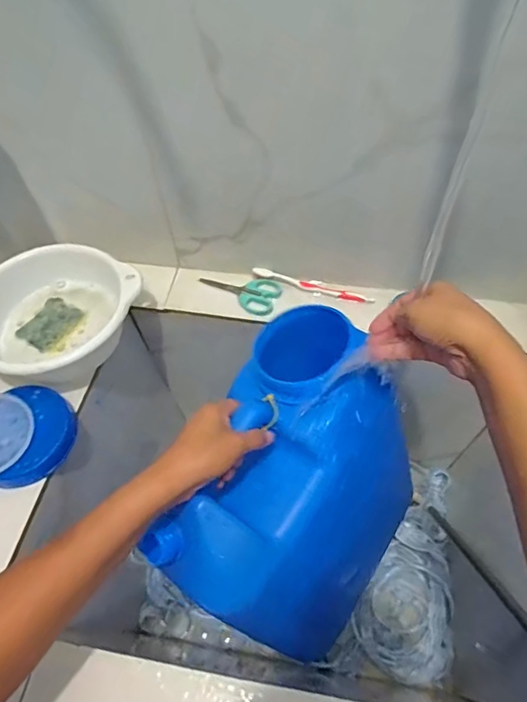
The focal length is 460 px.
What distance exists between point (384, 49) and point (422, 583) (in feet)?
2.626

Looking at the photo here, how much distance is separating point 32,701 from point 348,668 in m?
0.501

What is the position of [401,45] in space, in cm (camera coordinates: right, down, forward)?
(13.4, -29.5, 44.6)

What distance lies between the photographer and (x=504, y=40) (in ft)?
1.356

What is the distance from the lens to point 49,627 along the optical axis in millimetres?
335

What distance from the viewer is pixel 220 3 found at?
44.5 centimetres

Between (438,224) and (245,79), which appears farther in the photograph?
(438,224)

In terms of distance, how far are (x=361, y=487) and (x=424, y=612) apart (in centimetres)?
41.5

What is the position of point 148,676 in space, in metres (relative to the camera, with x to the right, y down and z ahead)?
(-0.107, 0.302, 0.427)

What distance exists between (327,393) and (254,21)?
1.239ft

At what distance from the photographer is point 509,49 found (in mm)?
420

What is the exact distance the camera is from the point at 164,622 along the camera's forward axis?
0.792 meters

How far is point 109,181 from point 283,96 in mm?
330

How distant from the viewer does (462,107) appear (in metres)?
0.462

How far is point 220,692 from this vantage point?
40.7 centimetres

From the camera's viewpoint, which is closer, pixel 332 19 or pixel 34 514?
pixel 332 19

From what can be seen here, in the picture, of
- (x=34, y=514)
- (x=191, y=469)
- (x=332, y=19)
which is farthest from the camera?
(x=34, y=514)

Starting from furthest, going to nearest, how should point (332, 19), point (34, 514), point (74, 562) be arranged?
point (34, 514)
point (332, 19)
point (74, 562)

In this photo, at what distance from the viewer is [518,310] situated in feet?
2.142

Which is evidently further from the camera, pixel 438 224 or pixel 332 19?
pixel 438 224

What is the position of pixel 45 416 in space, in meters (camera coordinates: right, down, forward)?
(-0.263, 0.078, 0.555)

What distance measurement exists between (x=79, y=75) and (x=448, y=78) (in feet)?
1.513

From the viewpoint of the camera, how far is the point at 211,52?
475 mm
